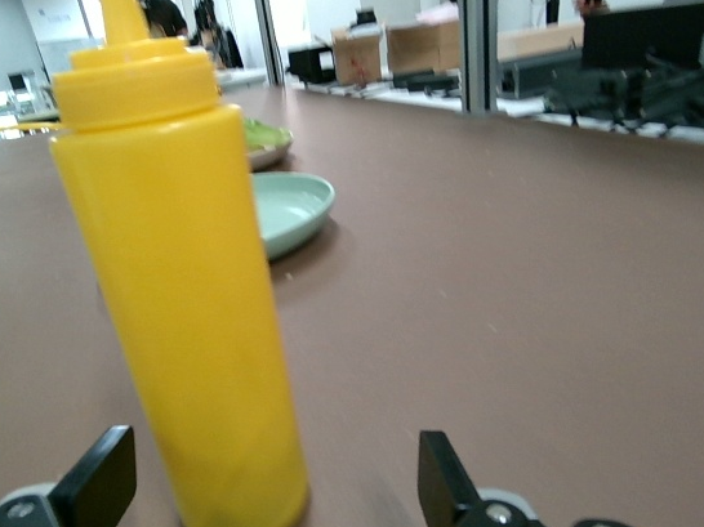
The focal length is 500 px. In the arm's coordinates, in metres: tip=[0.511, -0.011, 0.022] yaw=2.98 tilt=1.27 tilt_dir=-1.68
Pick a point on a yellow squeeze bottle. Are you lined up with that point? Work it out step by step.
Yellow squeeze bottle: at (176, 298)
Spot straight below the gripper: (281, 441)
Gap right in the picture ≈ -0.010 m
Gap up in the picture ≈ -0.023 m (as if seen from straight overhead; perspective puts the point's pixel above the landing spot)
Picture right, in the arm's axes = (cos(yaw), sin(yaw)) = (cos(2.98), sin(2.98)) = (-0.987, 0.161)
Picture up, in the arm's axes = (-sin(yaw), cos(yaw)) = (-0.161, -0.987)
Move = gap right × picture right + gap up × picture up = -0.010 × (-0.987, 0.161) + (-0.023) × (-0.161, -0.987) = (0.014, 0.021) m
Goal = tip + move = (0.511, -0.011) + (0.014, 0.021) = (0.525, 0.010) m
Distance to move = √(0.014² + 0.021²) = 0.025 m
Lined up (within 0.02 m)? 0.025 ≥ 0.02, so no
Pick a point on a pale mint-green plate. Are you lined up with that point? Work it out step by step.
Pale mint-green plate: at (292, 206)
Spot straight below the gripper: (281, 441)
Gap right in the picture ≈ -0.010 m (as if seen from straight overhead; perspective puts the point's pixel right of the landing spot)
Gap up in the picture ≈ 0.310 m
Picture right, in the arm's axes = (cos(yaw), sin(yaw)) = (cos(2.98), sin(2.98)) = (-0.987, 0.161)
Picture up, in the arm's axes = (-sin(yaw), cos(yaw)) = (-0.161, -0.987)
Move = gap right × picture right + gap up × picture up = -0.010 × (-0.987, 0.161) + 0.310 × (-0.161, -0.987) = (-0.040, -0.308) m
Goal = tip + move = (0.511, -0.011) + (-0.040, -0.308) = (0.471, -0.319) m
Distance to move = √((-0.040)² + (-0.308)²) = 0.311 m
Lined up (within 0.02 m)? 0.311 ≥ 0.02, so no
